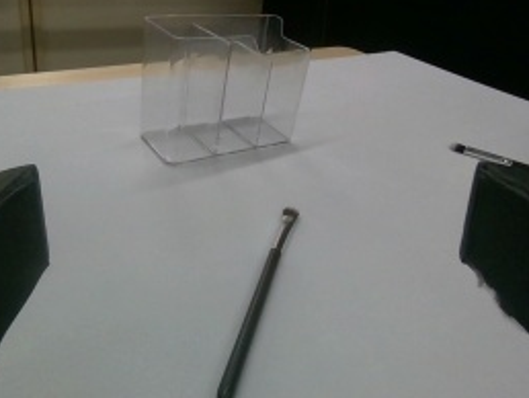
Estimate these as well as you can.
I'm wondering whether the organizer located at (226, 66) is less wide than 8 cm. nope
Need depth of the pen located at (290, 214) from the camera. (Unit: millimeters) I'd say 306 mm.
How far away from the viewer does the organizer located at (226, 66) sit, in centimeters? Estimated at 32.3 cm.
